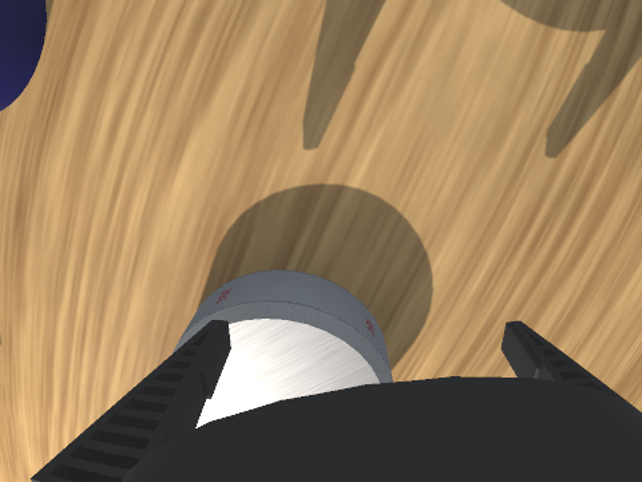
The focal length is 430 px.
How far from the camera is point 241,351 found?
13.8 centimetres

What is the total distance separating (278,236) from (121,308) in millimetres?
80

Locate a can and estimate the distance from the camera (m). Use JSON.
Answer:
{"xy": [289, 340], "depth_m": 0.136}

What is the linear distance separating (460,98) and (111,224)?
0.144m

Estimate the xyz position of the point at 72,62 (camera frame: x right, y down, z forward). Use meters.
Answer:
(-0.098, -0.070, 0.142)

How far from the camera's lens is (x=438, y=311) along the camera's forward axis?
170 millimetres

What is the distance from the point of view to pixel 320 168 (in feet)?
0.503

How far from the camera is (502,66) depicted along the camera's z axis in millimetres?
139

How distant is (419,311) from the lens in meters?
0.170

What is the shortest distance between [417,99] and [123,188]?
0.382 feet

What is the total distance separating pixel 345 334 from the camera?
13.7 cm

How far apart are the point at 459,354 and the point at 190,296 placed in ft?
0.384

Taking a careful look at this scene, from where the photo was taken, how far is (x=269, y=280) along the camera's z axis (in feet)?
0.500

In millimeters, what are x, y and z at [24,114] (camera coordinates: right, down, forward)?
(-126, -53, 148)

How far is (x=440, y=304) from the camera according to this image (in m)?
0.169
